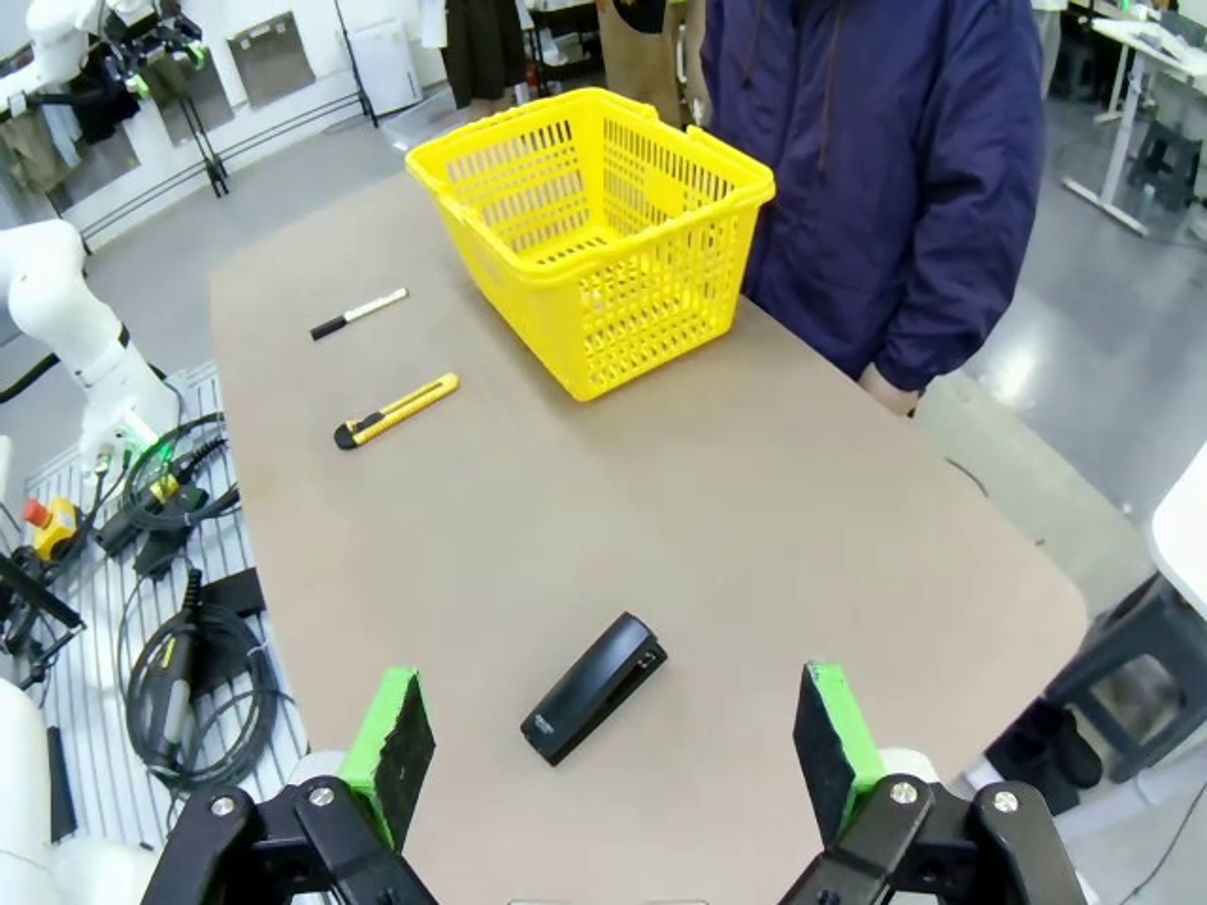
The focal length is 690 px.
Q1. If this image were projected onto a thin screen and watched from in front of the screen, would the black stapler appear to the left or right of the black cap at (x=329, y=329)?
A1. Right.

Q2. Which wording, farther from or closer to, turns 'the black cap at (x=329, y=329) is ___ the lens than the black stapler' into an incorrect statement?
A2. Closer to.

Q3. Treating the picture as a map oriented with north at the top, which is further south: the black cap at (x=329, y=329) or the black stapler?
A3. The black stapler.

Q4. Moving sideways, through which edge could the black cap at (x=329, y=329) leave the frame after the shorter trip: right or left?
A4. Left.

